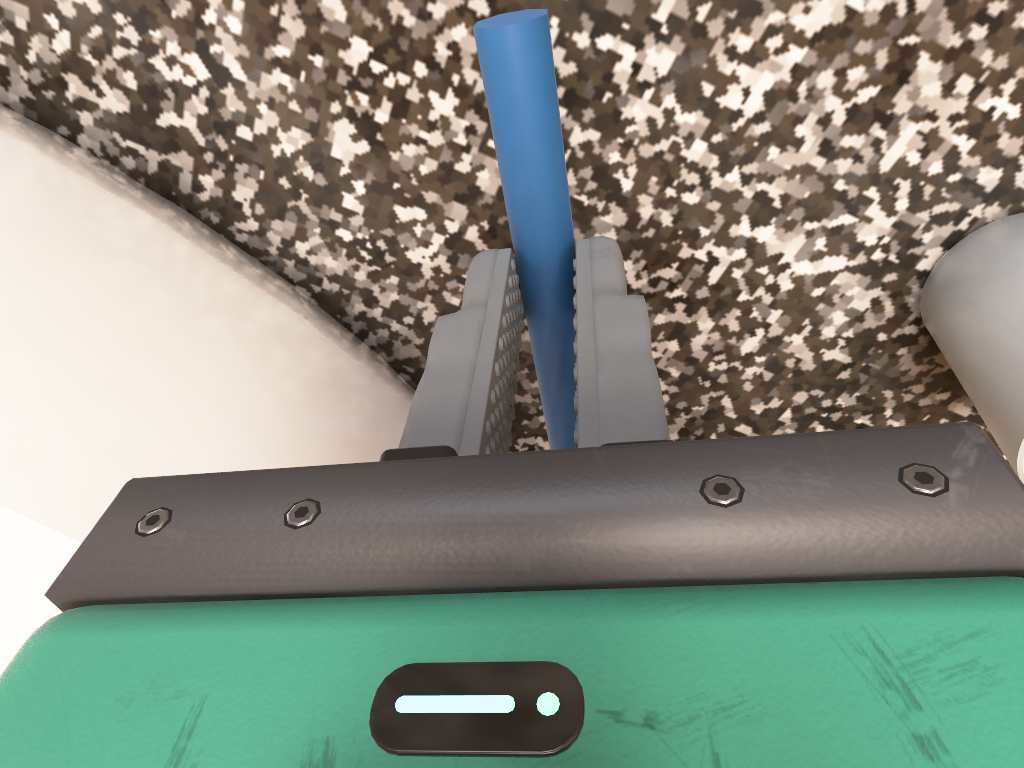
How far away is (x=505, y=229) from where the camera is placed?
23.2 cm

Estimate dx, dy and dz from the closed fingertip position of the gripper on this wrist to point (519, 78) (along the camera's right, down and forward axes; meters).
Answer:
(-0.008, -0.035, -0.034)

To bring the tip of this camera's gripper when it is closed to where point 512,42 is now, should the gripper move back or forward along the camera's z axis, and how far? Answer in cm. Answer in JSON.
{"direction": "back", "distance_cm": 3.8}

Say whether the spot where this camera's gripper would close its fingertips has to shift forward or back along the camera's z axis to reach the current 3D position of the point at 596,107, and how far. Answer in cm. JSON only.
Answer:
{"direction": "forward", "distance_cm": 4.1}

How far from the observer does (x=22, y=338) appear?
16.2 cm

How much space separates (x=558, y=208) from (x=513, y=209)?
0.034 ft

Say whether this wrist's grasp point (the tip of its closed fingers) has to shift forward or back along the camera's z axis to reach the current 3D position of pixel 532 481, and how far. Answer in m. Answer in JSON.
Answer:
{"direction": "back", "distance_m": 0.086}

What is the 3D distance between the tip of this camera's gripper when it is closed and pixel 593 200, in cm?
7.4

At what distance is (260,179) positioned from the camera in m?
0.23

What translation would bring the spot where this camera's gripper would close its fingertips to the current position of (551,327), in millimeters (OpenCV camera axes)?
(1, 12, 3)

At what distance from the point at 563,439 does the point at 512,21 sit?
111mm

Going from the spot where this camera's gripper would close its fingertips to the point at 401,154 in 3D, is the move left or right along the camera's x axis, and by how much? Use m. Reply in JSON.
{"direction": "left", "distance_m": 0.047}

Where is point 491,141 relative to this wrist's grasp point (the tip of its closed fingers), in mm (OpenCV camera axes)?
(-16, -54, 51)

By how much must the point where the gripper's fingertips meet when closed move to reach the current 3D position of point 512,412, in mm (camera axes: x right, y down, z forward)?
(-9, 33, -29)

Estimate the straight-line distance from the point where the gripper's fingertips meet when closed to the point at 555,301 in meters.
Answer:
0.007

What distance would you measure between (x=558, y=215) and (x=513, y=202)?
0.036ft

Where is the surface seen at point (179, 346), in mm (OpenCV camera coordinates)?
(-98, -11, 186)

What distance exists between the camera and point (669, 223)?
226mm

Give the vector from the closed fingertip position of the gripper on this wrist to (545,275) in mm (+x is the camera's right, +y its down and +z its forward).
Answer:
(-1, 1, -7)

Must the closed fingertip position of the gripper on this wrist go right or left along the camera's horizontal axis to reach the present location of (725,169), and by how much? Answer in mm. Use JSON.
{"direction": "right", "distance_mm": 62}
